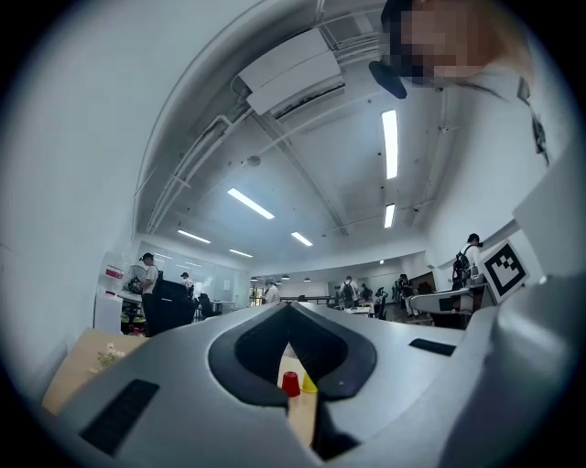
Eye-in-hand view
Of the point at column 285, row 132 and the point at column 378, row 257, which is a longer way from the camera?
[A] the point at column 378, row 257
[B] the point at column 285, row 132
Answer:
[A] the point at column 378, row 257
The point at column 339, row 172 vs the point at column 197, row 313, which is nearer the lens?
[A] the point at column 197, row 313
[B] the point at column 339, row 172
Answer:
[B] the point at column 339, row 172
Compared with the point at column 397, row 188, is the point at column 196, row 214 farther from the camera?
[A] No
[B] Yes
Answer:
[B] Yes
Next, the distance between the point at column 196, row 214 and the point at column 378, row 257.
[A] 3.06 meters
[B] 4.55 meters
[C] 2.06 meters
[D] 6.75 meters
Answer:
[D] 6.75 meters
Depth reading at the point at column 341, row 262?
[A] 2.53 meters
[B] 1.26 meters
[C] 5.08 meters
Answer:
[C] 5.08 meters
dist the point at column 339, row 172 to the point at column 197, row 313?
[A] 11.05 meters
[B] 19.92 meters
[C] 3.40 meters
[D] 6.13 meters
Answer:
[D] 6.13 meters
